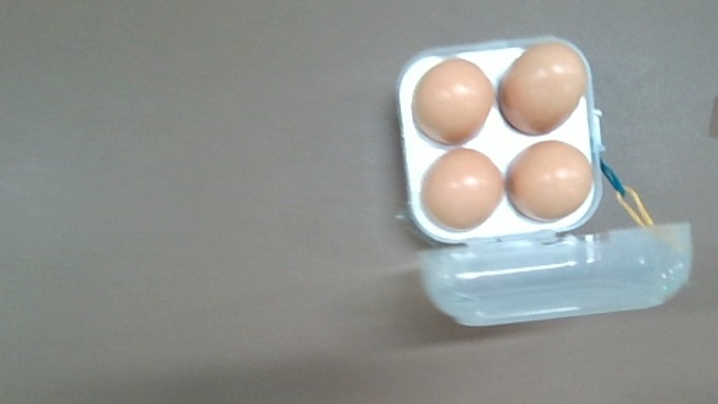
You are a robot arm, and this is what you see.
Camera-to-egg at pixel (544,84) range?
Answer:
Roughly 0.269 m.
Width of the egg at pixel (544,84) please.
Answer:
Roughly 0.045 m.
